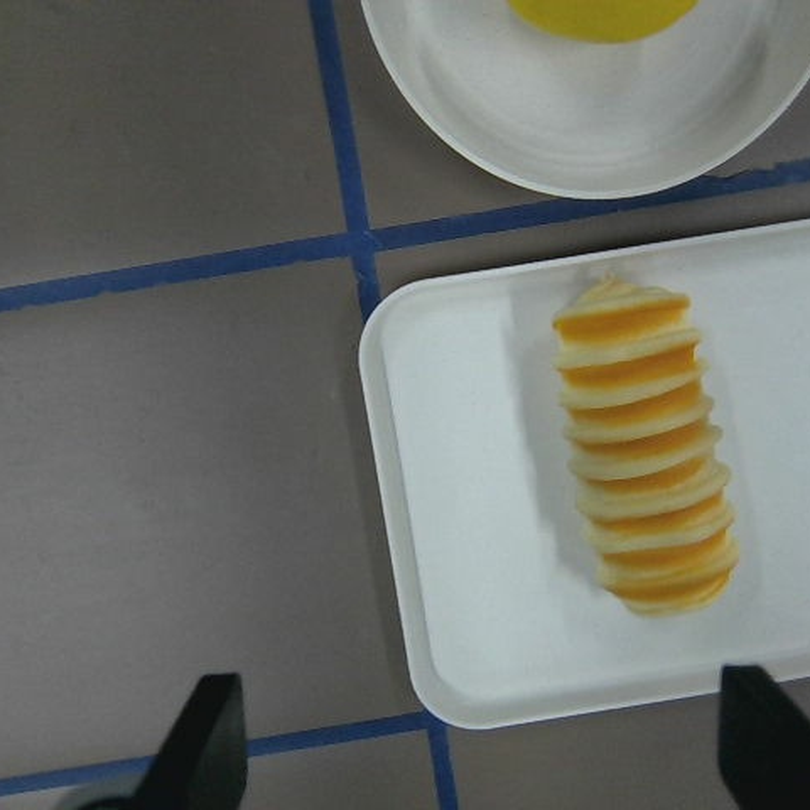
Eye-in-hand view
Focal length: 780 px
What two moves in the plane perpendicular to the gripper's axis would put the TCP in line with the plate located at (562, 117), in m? Right 0.049 m; up 0.165 m.
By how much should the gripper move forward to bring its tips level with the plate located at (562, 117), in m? About 0.188 m.
